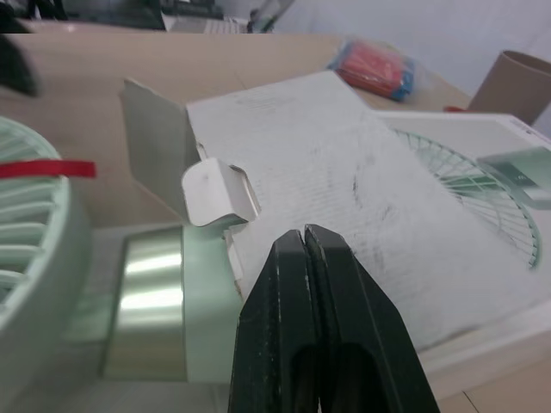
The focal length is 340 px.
The distance between the lens and the surface at (535, 177) is 186 mm.
A string stretched from the surface at (316, 339) to the surface at (312, 318) would measure 4 mm.
Looking through the camera, the surface at (316, 339) is about 60 mm away.
For the surface at (312, 318) versus the surface at (21, 221), the deeper object is the surface at (21, 221).
